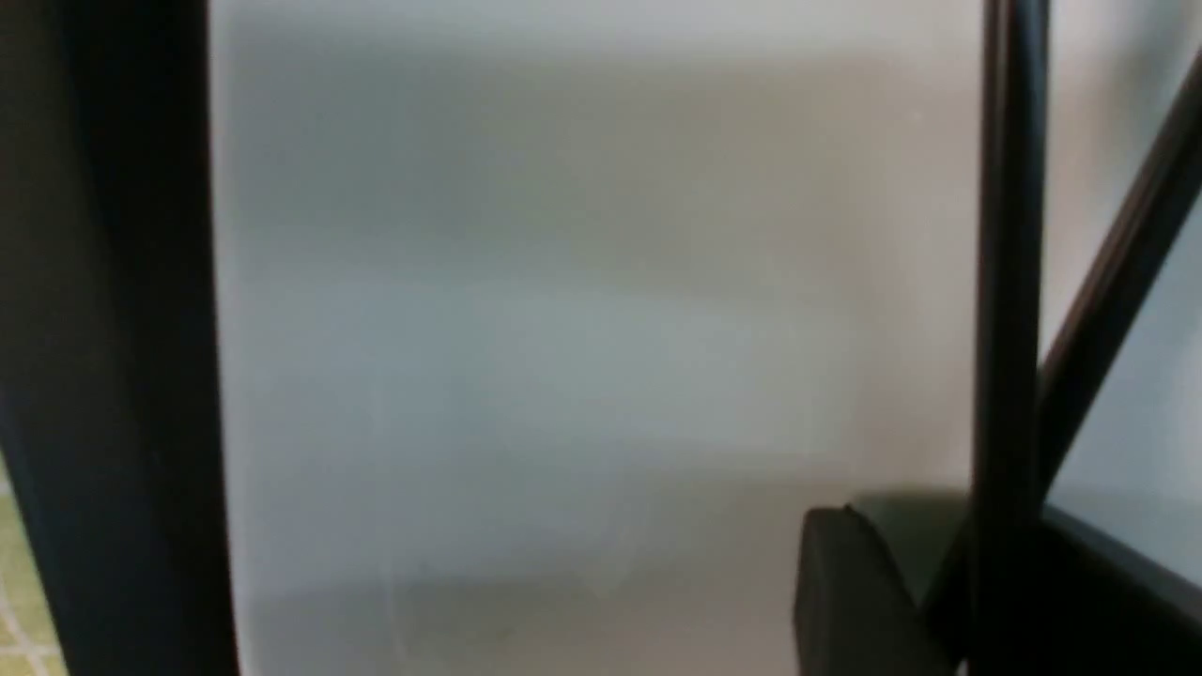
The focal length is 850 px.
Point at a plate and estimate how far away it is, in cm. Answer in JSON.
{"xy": [564, 329], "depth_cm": 11.9}
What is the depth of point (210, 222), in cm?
12.2
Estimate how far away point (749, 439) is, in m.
0.12
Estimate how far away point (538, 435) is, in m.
0.13
